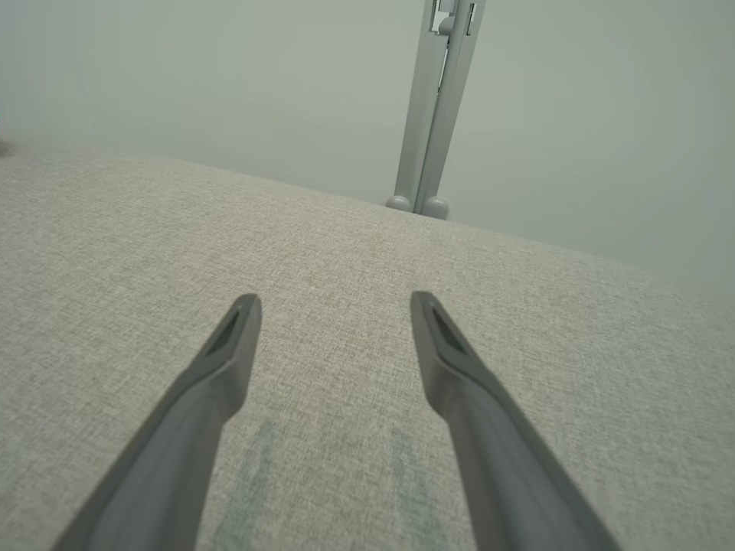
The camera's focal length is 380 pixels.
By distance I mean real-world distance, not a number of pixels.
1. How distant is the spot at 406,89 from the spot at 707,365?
~446 millimeters.
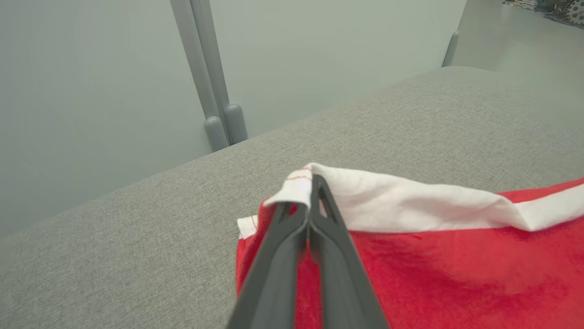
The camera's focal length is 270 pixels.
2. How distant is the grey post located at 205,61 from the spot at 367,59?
~471 millimeters.
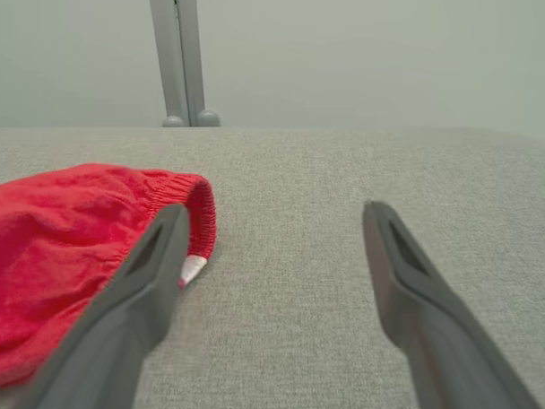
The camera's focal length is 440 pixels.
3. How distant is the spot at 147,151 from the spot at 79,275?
~205 millimeters.
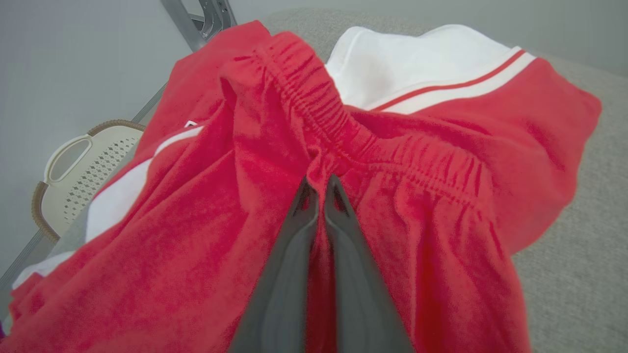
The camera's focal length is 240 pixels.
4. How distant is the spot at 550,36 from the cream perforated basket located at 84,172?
~877 millimeters.
